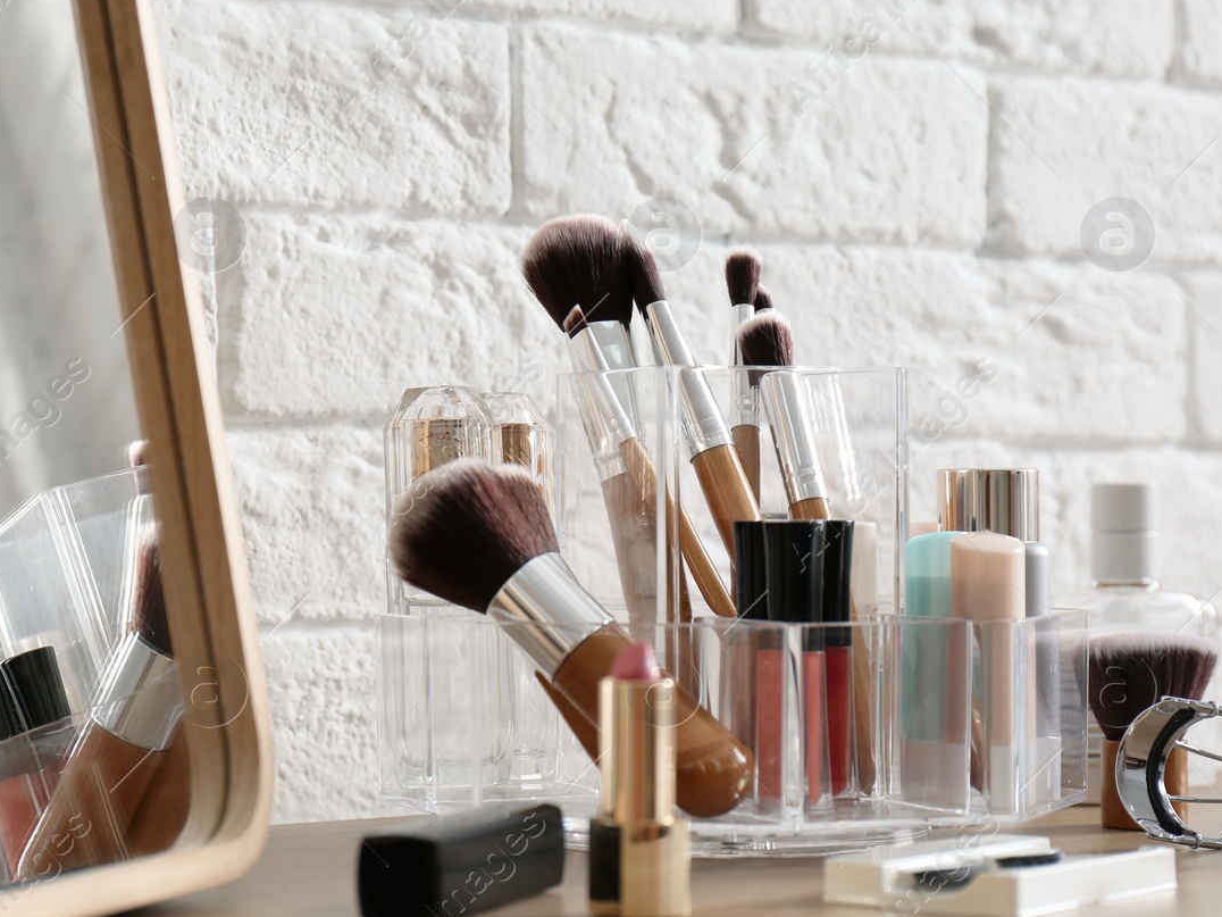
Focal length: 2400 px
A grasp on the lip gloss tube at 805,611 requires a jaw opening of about 0.6in.
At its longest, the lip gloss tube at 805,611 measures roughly 3.3in.
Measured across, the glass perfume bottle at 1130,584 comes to 2.0in.
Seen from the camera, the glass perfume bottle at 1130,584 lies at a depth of 34.4in.
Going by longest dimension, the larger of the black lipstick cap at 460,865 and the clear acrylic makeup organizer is the clear acrylic makeup organizer.
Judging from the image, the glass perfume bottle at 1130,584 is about 4.6in long.
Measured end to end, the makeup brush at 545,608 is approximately 5.3in.
